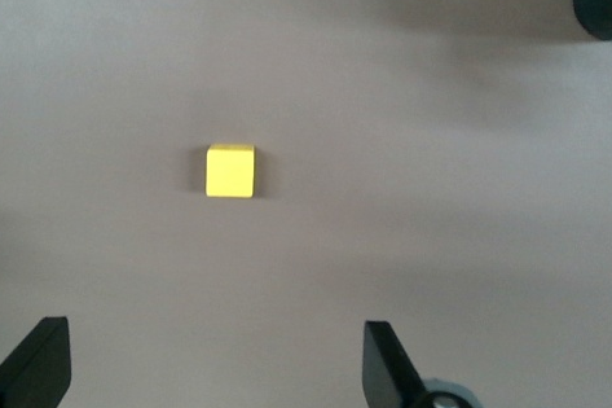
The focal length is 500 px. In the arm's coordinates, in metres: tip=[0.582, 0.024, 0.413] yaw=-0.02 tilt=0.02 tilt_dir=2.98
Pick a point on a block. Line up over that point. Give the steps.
Block: pixel (230, 172)
Where the gripper would land: (247, 168)
Error right in the image: about -0.017 m
Error up in the image: about -0.004 m
Image right, in the arm's axes = (cos(yaw), sin(yaw)) = (cos(-0.02), sin(-0.02)) = (1.000, -0.020)
Image up, in the arm's axes = (-sin(yaw), cos(yaw)) = (0.020, 1.000)
Move = error right * image right + error up * image up = -0.017 * (1.000, -0.020) + (-0.004) * (0.020, 1.000) = (-0.017, -0.004) m
New position = tip + move = (0.582, 0.024) + (-0.017, -0.004) = (0.565, 0.020) m
Length of the move = sqrt((-0.017)^2 + (-0.004)^2) = 0.017 m
Lined up before the move (within 0.02 m)? 0.017 < 0.02, so yes
